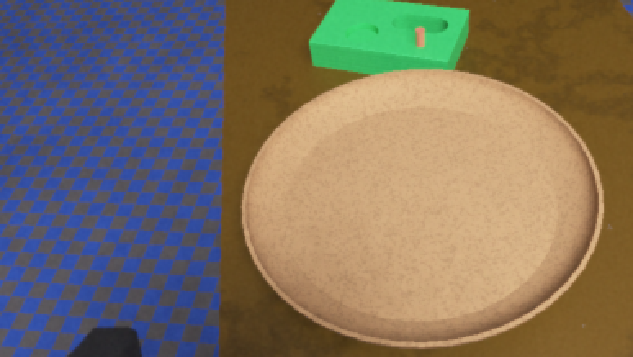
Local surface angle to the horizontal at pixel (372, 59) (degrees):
89
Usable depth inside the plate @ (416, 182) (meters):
0.016
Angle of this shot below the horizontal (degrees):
47
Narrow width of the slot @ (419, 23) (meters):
0.021
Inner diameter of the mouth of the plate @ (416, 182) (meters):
0.211
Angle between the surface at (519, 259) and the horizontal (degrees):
0
